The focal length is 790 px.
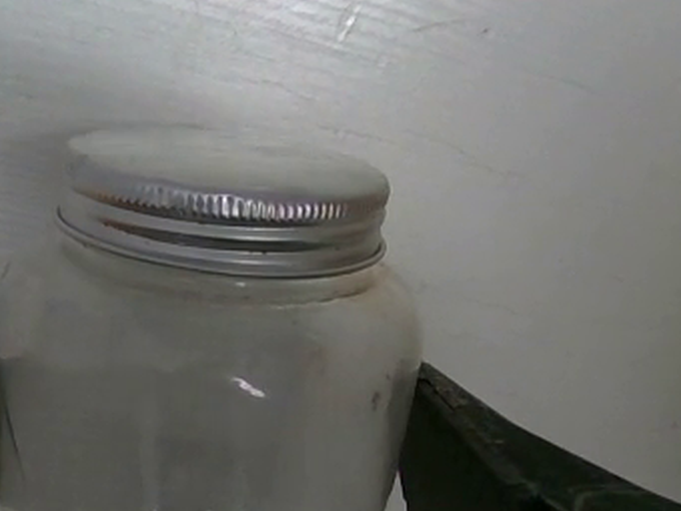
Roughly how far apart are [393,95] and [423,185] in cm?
2.2

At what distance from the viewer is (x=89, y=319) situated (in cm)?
12.3

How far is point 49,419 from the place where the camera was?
12.7 cm

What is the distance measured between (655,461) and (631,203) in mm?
74

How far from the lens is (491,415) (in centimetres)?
11.3

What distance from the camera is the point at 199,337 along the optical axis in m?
0.123

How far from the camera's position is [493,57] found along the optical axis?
17.9 centimetres

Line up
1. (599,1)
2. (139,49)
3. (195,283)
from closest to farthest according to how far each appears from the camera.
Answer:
1. (195,283)
2. (139,49)
3. (599,1)

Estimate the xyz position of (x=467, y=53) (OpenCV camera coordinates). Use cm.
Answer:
(2.7, -4.3, 17.7)

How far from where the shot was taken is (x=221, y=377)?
4.86 inches

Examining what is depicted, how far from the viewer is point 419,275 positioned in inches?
7.44

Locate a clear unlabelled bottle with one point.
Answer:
[209,403]

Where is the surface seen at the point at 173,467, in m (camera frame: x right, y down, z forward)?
(-0.028, 0.035, 0.127)

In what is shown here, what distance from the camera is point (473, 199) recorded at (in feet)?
0.614

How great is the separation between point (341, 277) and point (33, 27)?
0.269 feet

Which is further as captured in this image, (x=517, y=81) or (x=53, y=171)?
(x=517, y=81)

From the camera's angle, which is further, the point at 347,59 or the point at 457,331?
the point at 457,331

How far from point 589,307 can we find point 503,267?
0.026m
